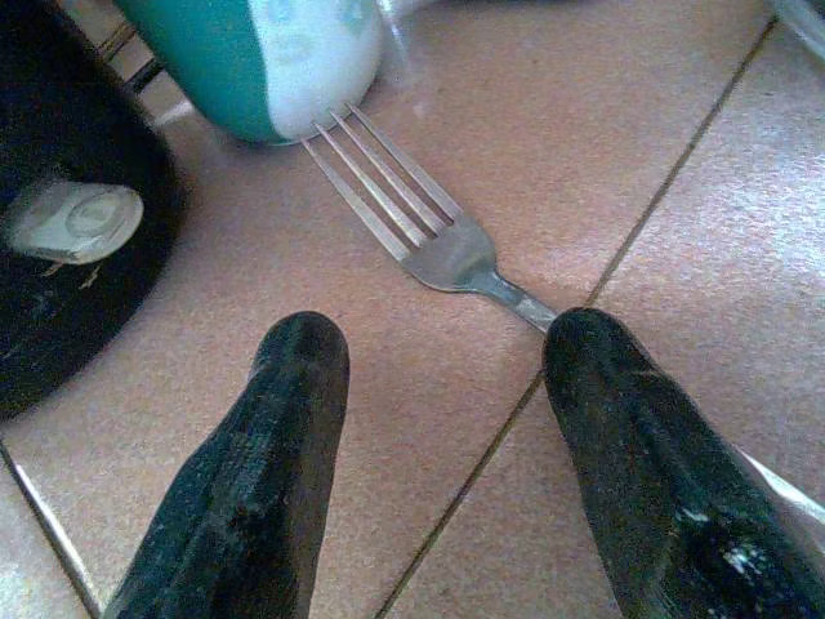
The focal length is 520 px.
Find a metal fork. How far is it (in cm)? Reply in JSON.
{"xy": [451, 258], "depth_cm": 13.5}
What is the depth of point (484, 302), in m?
0.125
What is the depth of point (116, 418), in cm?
14.6
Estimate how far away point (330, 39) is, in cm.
15.9
